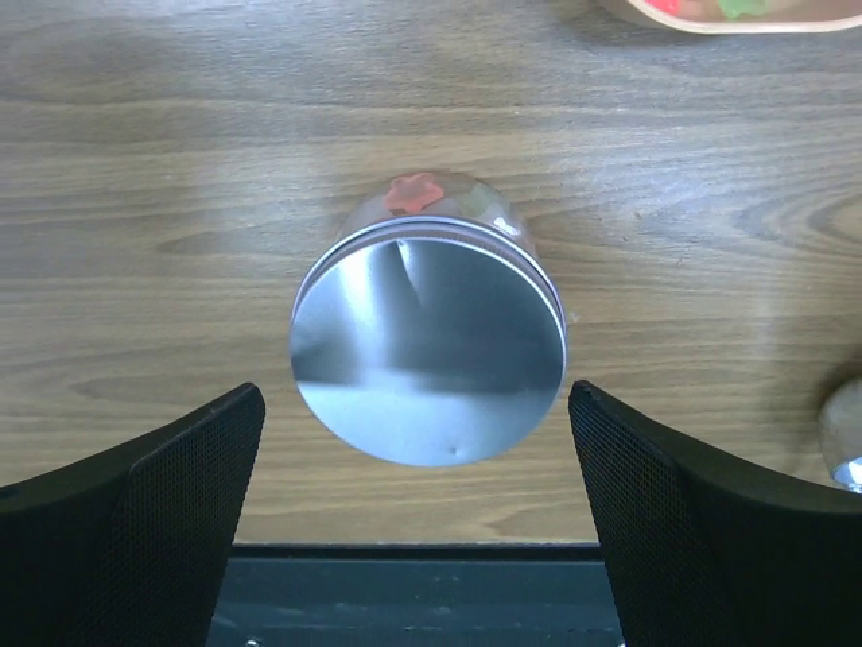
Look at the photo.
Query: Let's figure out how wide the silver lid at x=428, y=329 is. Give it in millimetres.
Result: 79 mm wide.
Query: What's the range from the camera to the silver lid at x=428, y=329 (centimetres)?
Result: I'd estimate 15 cm.
